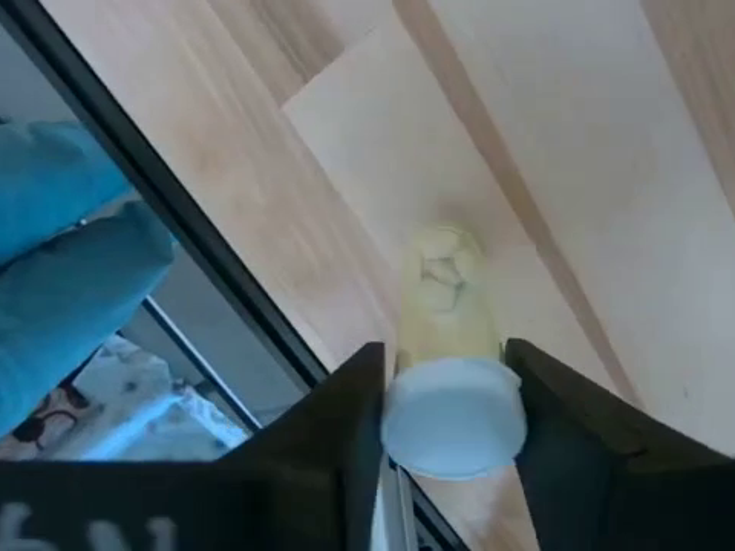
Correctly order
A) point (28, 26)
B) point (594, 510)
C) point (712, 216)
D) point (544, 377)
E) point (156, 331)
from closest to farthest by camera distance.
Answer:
point (594, 510) → point (544, 377) → point (712, 216) → point (28, 26) → point (156, 331)

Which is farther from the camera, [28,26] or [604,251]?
[28,26]

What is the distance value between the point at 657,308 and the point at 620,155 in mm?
41

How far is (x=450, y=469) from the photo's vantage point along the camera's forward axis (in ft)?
0.29

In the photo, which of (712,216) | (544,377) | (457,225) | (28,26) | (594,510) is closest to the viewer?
(594,510)

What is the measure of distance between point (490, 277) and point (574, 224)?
28 mm

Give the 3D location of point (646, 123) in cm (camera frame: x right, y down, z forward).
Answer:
(5.8, -3.2, 10.0)

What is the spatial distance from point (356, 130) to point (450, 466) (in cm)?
8.6

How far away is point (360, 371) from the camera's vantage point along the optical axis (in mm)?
88

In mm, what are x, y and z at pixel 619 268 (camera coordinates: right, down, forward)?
(62, -2, 119)

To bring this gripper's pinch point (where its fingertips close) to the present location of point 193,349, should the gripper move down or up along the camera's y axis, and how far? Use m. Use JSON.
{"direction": "down", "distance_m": 0.191}

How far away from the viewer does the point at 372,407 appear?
8.7cm

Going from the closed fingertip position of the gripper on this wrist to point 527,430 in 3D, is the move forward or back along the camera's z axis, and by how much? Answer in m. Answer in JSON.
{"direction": "back", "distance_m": 0.024}

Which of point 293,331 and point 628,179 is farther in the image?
point 293,331

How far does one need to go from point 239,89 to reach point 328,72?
30mm

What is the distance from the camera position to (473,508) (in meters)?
0.19

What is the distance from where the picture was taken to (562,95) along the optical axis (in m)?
0.10

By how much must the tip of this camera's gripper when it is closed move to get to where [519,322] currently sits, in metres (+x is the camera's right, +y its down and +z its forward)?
(0.027, -0.006, 0.031)

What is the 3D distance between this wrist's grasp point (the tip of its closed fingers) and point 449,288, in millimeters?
16

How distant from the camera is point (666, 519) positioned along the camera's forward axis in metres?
0.05

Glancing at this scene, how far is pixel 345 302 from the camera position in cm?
16.7

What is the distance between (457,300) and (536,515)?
0.04m

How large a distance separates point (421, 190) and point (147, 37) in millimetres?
92

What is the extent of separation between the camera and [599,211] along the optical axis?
0.373ft

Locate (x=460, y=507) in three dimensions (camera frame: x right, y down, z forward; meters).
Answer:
(0.037, 0.093, 0.197)

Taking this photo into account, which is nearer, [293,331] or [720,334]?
[720,334]

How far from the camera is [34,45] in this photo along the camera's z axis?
0.17m
